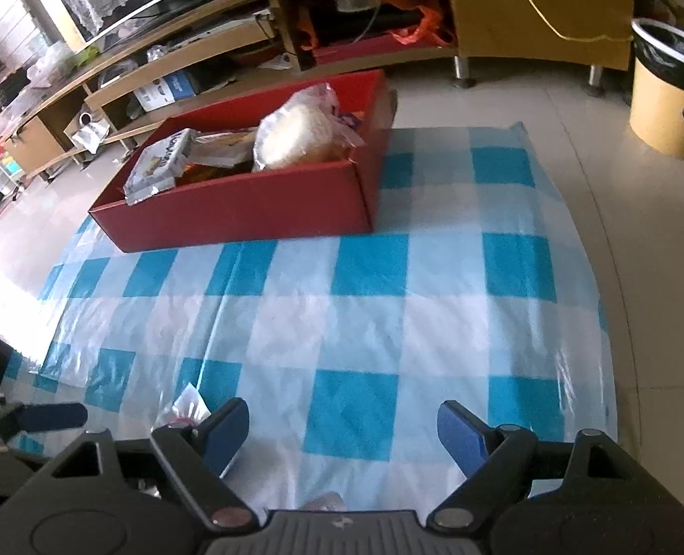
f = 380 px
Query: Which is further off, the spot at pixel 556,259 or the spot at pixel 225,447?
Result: spot at pixel 556,259
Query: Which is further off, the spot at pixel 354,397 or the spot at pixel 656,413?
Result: spot at pixel 656,413
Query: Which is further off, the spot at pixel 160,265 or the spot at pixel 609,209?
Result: spot at pixel 609,209
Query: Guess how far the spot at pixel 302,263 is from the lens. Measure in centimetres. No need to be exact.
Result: 29
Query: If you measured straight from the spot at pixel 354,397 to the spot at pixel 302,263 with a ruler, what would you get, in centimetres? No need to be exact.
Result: 12
